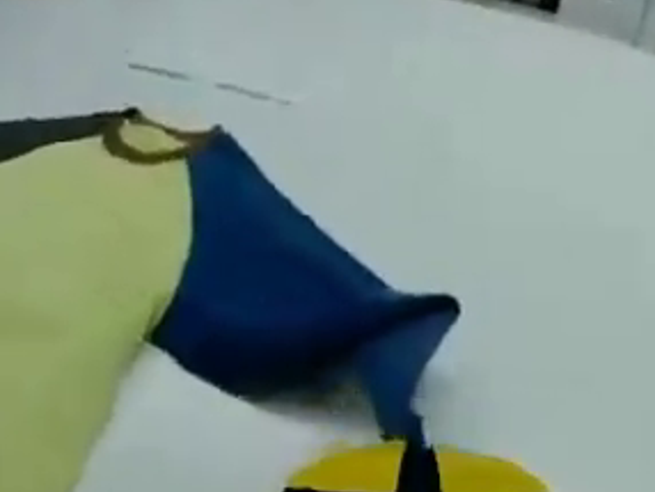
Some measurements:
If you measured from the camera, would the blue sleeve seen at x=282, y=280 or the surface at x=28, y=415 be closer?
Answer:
The surface at x=28, y=415.
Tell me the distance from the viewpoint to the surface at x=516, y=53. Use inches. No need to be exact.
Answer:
26 inches.
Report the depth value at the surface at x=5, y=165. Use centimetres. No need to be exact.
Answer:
40 centimetres.
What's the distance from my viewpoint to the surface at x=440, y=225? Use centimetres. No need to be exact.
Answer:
35 centimetres.
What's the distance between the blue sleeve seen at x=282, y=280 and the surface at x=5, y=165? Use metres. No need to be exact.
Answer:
0.32 metres.
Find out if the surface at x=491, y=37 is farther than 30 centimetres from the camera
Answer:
Yes.
